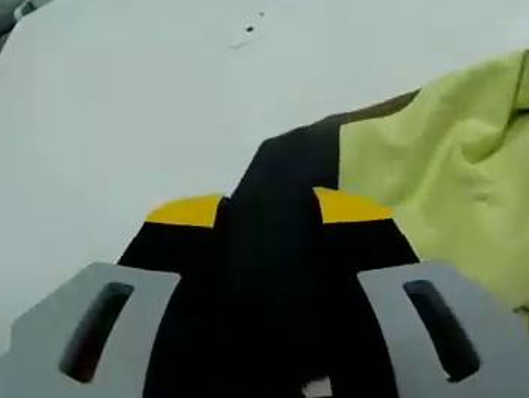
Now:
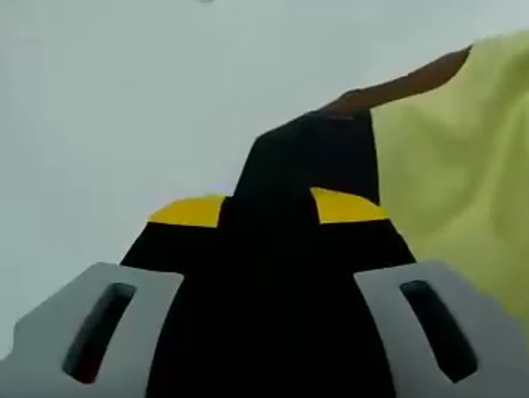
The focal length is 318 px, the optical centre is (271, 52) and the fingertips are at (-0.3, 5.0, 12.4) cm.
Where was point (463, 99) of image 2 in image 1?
[408, 121]
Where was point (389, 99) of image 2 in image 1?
[357, 119]
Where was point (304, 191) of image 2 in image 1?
[302, 192]
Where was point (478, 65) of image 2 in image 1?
[426, 94]
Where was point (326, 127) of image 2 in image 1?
[311, 138]
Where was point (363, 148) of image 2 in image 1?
[334, 157]
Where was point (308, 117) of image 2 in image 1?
[299, 130]
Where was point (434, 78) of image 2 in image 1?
[399, 104]
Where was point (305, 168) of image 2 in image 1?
[295, 172]
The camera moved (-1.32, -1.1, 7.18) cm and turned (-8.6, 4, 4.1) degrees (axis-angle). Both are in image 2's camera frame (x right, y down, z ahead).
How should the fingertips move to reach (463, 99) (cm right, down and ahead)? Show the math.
Match in image 1: (408, 121)
Lens distortion: too large to triangulate
Depth by eye: about 13.0 cm
Right of the camera: about 9.2 cm
Down from the camera: about 2.2 cm
Offset = (right, down, depth) - fingertips = (9.2, 2.2, 13.0) - (-0.3, 5.0, 12.4) = (9.5, -2.8, 0.6) cm
Between the fingers? no
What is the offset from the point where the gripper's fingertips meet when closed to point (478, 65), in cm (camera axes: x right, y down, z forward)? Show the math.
Match in image 1: (426, 94)
Lens distortion: too large to triangulate
Depth by eye: about 13.6 cm
Right of the camera: about 10.5 cm
Down from the camera: about 0.6 cm
Offset = (right, down, depth) - fingertips = (10.5, 0.6, 13.6) - (-0.3, 5.0, 12.4) = (10.8, -4.4, 1.2) cm
Between the fingers? no
